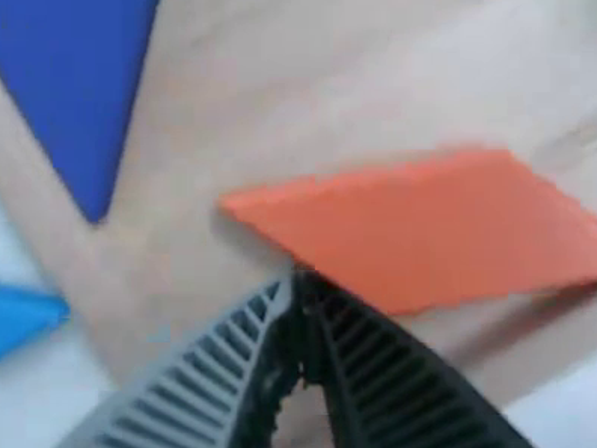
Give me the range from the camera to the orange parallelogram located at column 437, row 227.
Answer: It's 0.116 metres away.
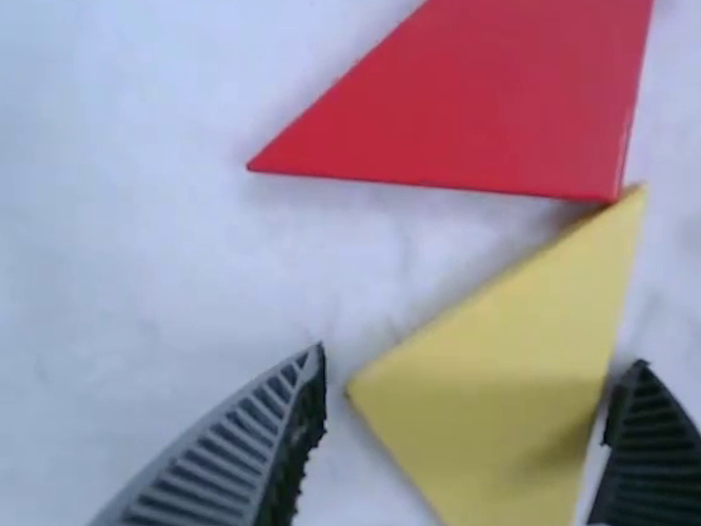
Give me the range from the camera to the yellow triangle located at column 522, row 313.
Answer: It's 0.115 metres away.
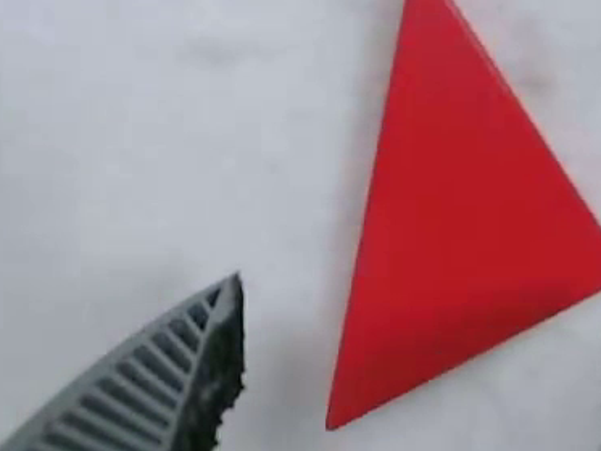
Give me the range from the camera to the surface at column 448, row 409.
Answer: It's 0.163 metres away.
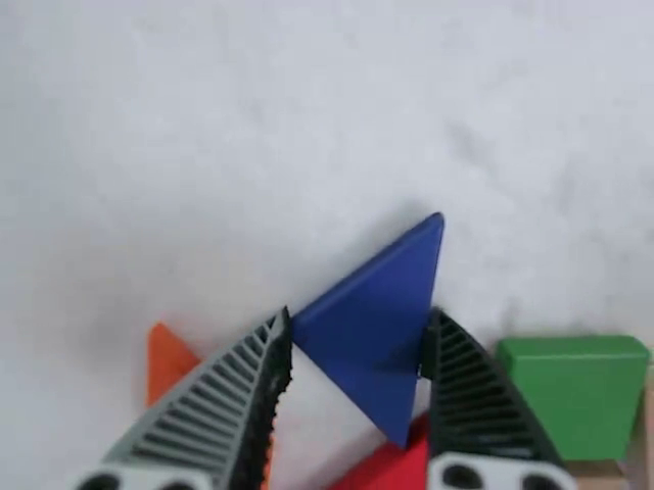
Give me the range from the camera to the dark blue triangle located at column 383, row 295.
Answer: It's 0.107 metres away.
